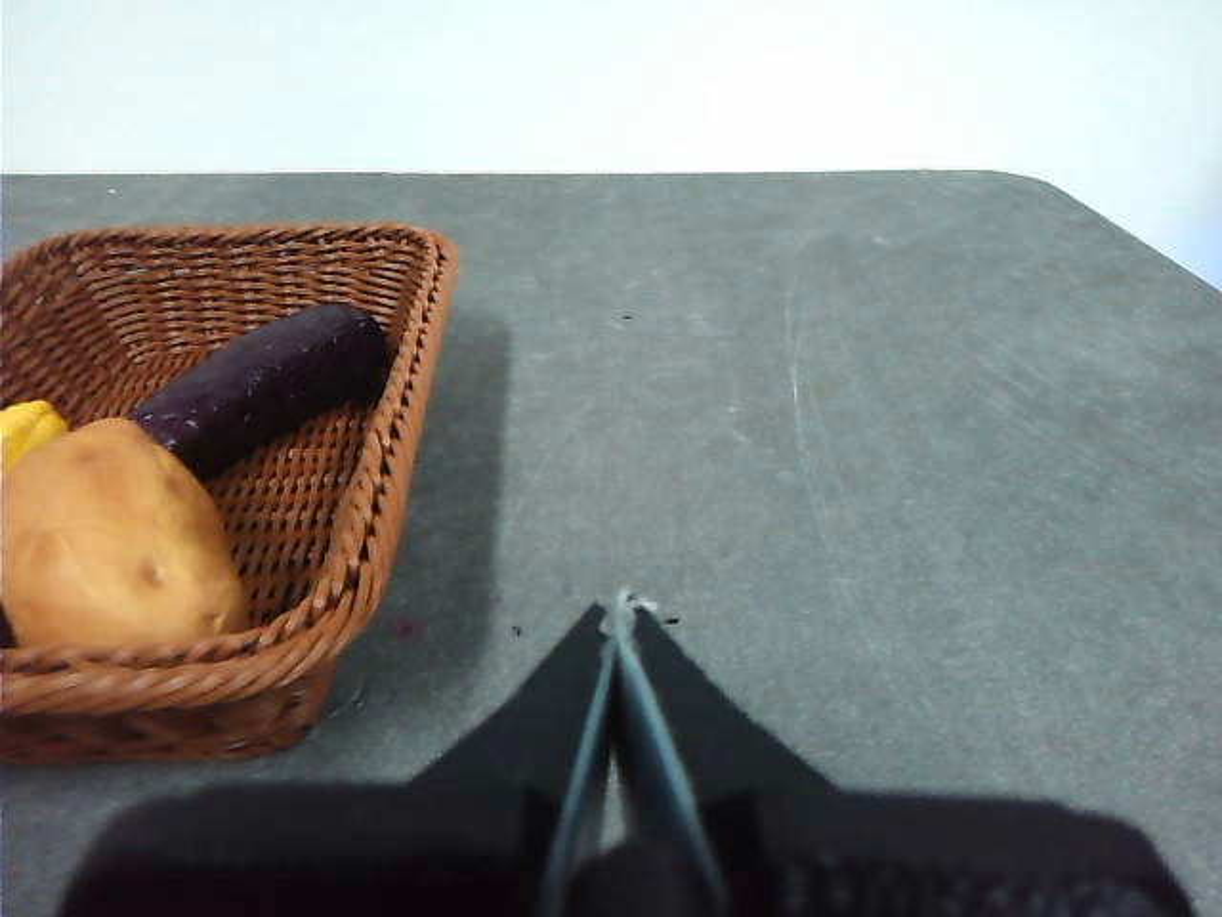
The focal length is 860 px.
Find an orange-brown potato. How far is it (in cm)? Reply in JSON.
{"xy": [105, 541], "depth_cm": 22.5}
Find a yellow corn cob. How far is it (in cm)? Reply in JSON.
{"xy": [23, 432], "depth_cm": 29.1}
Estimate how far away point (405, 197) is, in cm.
65.0
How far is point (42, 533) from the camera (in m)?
0.224
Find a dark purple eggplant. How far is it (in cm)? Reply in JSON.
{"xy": [270, 383], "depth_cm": 33.2}
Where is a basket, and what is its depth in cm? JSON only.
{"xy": [392, 449], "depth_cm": 26.6}
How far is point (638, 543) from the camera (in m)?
0.329
